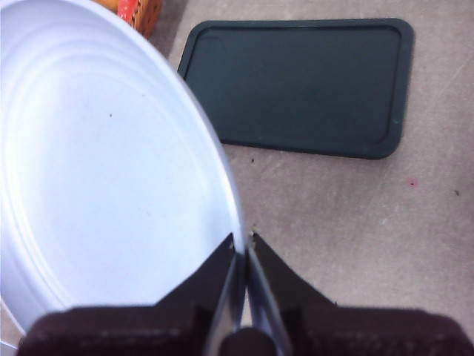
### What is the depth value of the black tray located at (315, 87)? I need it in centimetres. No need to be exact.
The black tray located at (315, 87) sits about 37cm away.

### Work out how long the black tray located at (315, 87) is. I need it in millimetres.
I'd put the black tray located at (315, 87) at 265mm.

